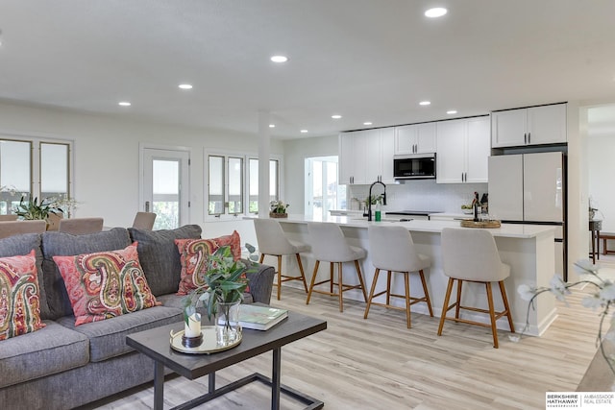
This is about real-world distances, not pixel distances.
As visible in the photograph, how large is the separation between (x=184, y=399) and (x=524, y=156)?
4944mm

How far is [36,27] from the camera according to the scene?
9.65ft

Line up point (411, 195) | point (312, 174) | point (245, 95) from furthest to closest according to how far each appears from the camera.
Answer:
point (312, 174) > point (411, 195) > point (245, 95)

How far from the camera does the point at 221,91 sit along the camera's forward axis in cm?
480

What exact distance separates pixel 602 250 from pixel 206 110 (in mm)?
8021

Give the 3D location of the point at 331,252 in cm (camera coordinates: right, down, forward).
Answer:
(24, 48, 431)

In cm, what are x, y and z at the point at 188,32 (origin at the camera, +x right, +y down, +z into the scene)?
(-86, -125, 302)

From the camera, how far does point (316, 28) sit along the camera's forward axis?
2943 millimetres

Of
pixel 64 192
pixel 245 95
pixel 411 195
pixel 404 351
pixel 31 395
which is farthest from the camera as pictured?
pixel 411 195

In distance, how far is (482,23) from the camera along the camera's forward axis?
9.37 feet

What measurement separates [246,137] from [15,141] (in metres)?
3.94

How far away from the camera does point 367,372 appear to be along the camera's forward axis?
284 cm

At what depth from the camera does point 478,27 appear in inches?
115

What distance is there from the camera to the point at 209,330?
6.74 ft

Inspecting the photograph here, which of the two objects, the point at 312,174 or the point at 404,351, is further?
the point at 312,174

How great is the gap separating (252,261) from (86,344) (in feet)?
3.30

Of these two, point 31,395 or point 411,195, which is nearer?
point 31,395

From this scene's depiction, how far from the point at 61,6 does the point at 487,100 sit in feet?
15.1

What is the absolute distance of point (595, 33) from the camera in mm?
3014

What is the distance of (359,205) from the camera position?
7879mm

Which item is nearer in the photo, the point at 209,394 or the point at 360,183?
the point at 209,394

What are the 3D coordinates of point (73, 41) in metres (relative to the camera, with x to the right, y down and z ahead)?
(-1.79, -1.25, 3.21)

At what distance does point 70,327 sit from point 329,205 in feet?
23.1
